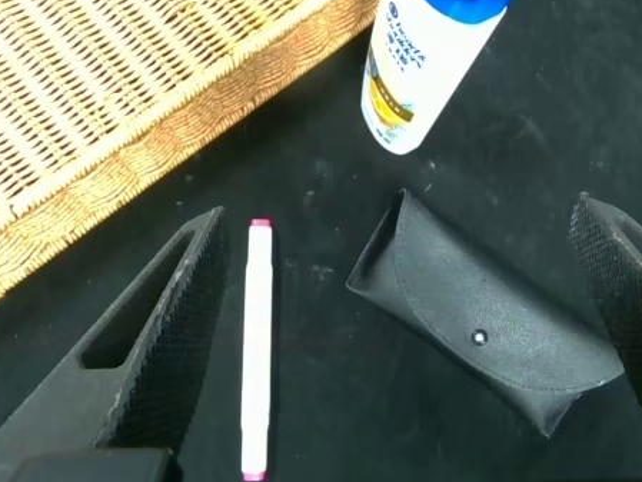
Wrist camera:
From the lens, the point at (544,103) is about 327mm away.
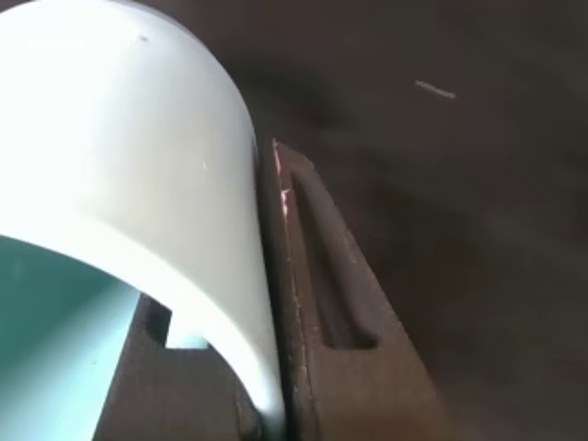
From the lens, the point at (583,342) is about 227mm away.
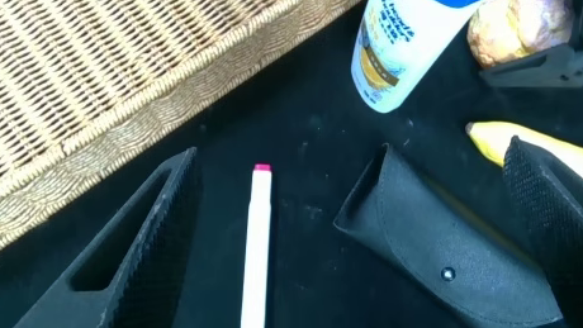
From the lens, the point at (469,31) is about 328mm away.
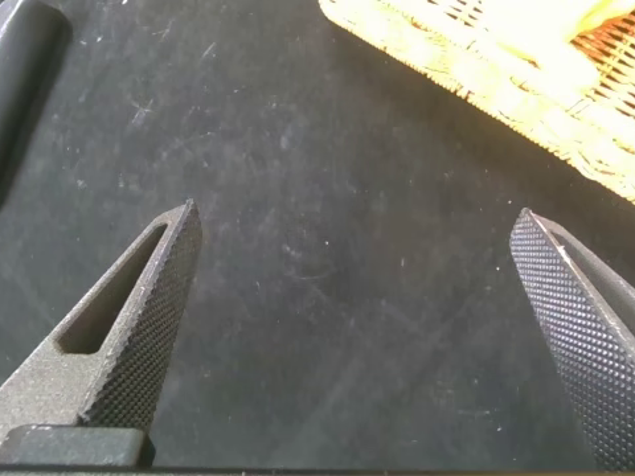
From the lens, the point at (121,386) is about 86mm away.
